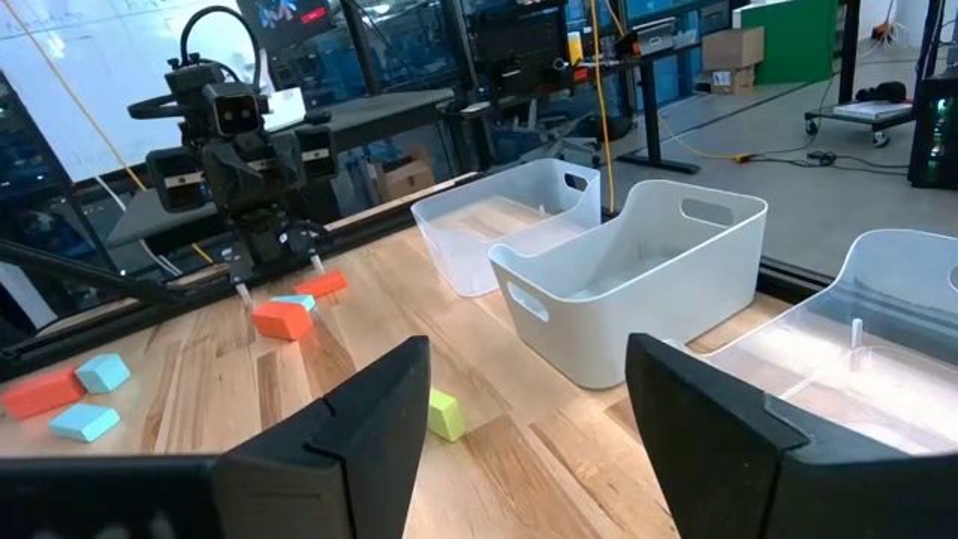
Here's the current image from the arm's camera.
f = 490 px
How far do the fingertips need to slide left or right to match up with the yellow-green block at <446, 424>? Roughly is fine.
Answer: 4 cm to the left
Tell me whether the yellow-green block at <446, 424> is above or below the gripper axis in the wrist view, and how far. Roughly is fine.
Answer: 16 cm down
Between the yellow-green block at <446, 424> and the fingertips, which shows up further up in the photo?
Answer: the fingertips
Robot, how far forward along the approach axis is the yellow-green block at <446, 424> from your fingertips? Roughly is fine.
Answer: roughly 18 cm
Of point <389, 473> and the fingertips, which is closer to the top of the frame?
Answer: the fingertips
